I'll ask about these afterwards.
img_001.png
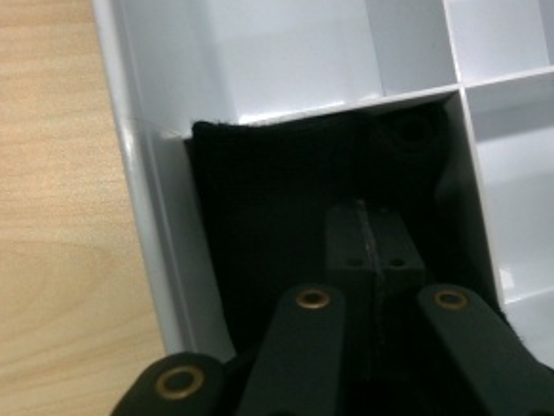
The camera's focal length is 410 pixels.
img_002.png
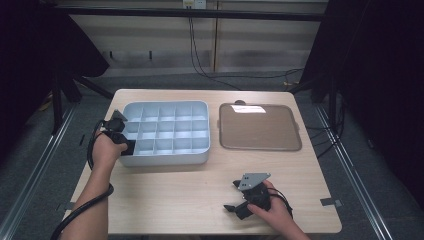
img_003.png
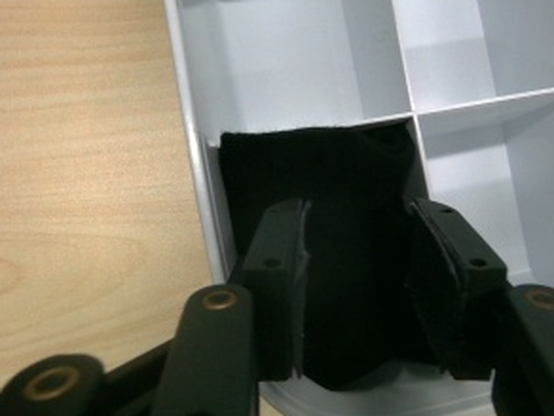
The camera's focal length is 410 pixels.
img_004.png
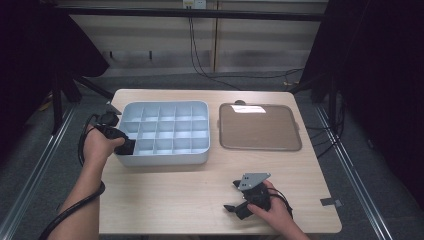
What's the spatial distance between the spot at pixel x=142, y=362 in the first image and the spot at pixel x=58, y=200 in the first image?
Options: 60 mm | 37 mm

60 mm

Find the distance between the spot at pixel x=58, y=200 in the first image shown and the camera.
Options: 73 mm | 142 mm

142 mm

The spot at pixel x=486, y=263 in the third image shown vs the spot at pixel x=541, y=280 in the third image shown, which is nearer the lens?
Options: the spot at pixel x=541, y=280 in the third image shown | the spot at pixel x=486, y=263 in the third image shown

the spot at pixel x=486, y=263 in the third image shown

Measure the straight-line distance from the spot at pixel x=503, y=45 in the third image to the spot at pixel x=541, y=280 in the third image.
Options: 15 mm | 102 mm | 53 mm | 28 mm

102 mm

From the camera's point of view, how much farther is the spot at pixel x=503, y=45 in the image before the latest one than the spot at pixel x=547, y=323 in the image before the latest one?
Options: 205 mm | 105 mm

105 mm

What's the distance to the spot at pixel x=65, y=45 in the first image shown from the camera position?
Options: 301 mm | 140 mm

140 mm

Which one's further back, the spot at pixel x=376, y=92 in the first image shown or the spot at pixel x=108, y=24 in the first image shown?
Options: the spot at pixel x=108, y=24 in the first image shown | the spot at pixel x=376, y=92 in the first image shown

the spot at pixel x=376, y=92 in the first image shown

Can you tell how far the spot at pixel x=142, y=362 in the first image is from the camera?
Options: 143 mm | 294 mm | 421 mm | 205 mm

143 mm

